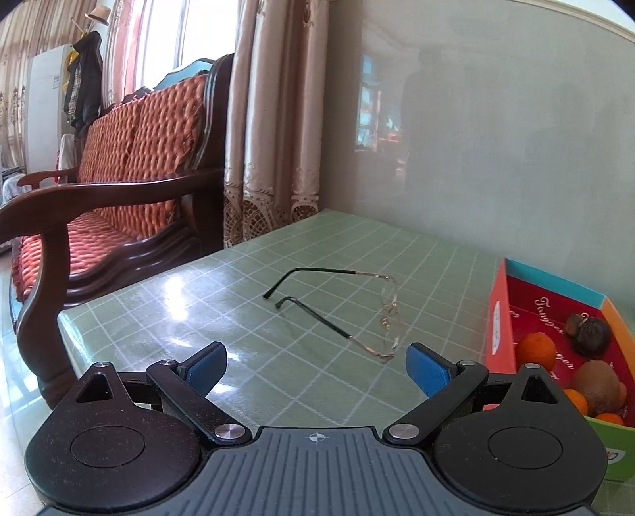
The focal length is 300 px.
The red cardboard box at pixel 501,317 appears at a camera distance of 207 mm.
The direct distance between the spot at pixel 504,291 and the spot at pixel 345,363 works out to 154 mm.
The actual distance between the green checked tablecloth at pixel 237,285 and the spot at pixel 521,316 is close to 328 mm.
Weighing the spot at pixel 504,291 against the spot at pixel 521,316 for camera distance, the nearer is the spot at pixel 504,291.
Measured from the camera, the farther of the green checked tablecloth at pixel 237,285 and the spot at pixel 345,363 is the green checked tablecloth at pixel 237,285.
